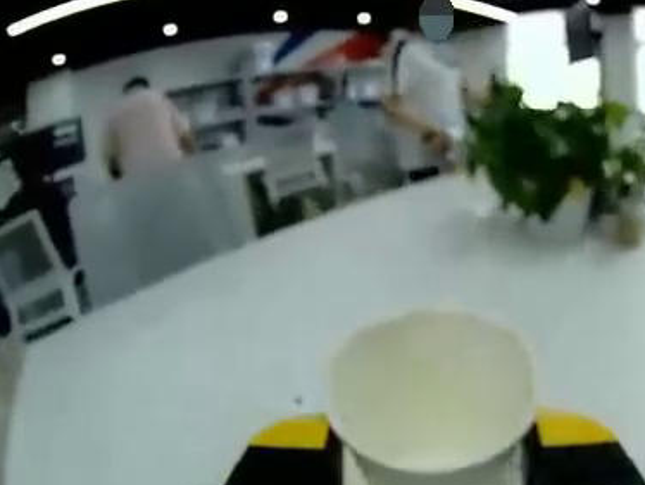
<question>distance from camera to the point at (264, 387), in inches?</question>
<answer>16.3 in.</answer>
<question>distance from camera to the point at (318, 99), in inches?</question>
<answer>212.3 in.</answer>
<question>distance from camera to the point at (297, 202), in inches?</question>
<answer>113.1 in.</answer>
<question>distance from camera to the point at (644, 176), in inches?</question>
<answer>18.6 in.</answer>
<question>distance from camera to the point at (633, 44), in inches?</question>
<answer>124.1 in.</answer>
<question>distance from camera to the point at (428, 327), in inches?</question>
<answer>4.9 in.</answer>
